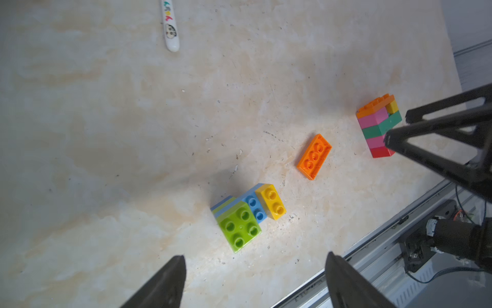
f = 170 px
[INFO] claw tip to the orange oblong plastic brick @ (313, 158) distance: 8 inches
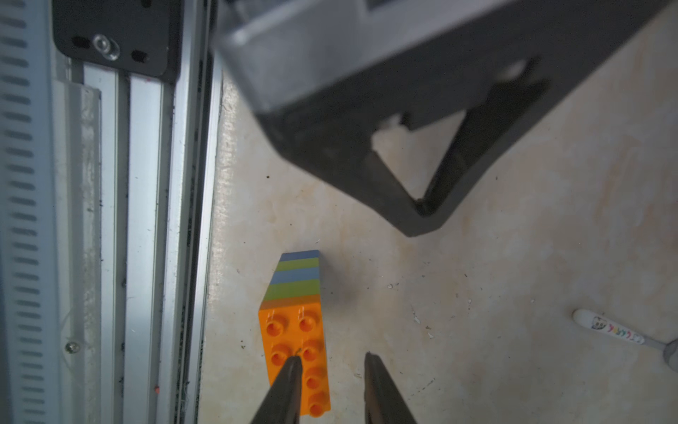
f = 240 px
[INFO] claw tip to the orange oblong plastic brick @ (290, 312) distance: 1 inch
